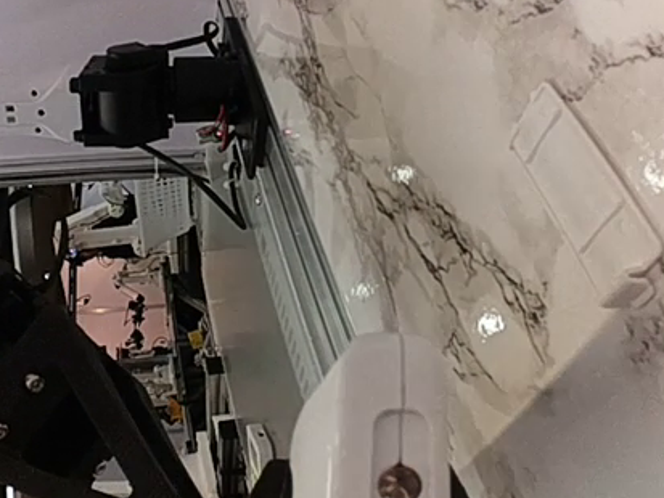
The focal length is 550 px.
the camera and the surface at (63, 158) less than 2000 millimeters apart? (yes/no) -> yes
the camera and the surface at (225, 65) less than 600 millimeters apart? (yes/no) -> yes
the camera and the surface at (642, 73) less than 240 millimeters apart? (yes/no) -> yes
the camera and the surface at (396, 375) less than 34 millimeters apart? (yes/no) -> no
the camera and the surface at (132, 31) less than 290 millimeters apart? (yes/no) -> no
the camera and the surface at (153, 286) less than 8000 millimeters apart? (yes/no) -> yes
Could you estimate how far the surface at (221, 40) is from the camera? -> Its depth is about 564 millimeters.
